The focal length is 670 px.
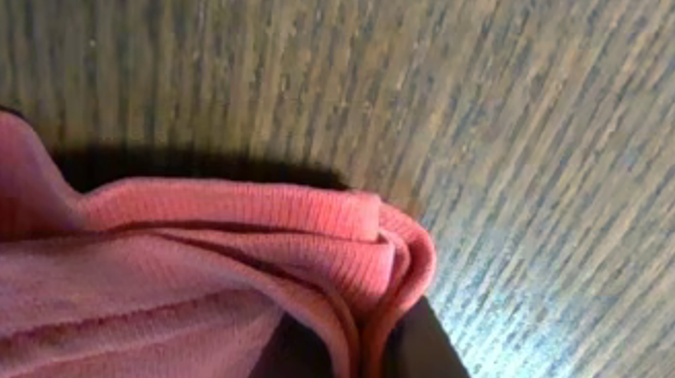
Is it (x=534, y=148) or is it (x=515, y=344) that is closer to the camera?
(x=534, y=148)

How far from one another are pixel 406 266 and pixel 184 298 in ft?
0.094

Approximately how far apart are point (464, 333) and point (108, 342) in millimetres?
49

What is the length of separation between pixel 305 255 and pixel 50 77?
3.5 cm

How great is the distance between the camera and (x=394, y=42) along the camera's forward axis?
0.228 ft

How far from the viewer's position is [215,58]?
71 millimetres

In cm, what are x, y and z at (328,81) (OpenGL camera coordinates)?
(-0.1, 1.2, -7.2)

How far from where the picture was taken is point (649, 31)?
2.66 inches

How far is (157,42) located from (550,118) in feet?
0.142

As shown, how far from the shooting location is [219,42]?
0.230ft

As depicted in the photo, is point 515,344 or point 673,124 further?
point 515,344

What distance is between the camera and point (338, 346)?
8.0 centimetres

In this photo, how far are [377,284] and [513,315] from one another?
23 millimetres

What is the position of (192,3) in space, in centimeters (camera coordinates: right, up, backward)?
(-1.4, 1.9, -6.8)

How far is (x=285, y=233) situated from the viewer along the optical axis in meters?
0.082

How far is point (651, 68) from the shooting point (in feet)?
0.230

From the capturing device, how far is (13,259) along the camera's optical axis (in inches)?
3.16

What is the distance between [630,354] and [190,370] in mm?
65

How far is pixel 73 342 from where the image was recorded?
8.7 cm

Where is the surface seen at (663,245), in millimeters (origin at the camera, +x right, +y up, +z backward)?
(42, -7, -85)

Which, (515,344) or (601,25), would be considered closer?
(601,25)
